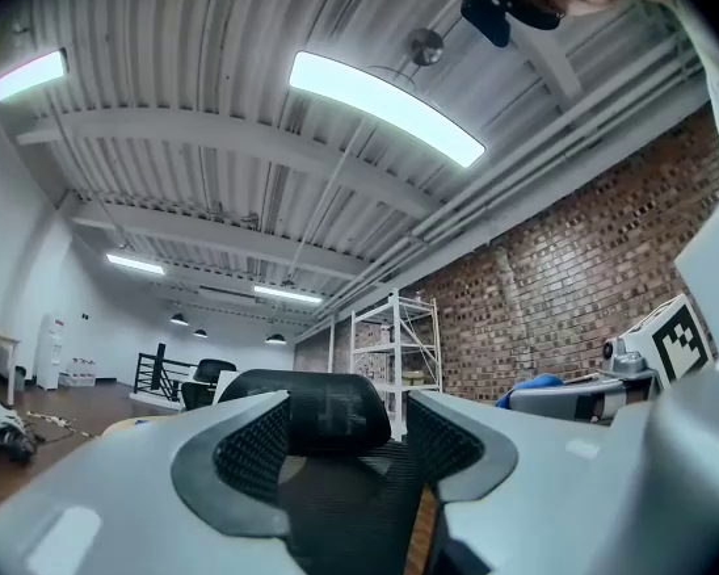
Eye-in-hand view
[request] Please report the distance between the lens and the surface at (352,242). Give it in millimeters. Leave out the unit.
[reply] 2896
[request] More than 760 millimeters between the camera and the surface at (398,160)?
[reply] yes
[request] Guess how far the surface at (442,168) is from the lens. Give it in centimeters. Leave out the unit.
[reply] 171.8
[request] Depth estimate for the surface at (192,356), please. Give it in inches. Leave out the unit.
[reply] 149.2
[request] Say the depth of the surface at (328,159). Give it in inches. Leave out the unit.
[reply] 57.4
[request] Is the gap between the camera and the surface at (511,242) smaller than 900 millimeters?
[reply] no
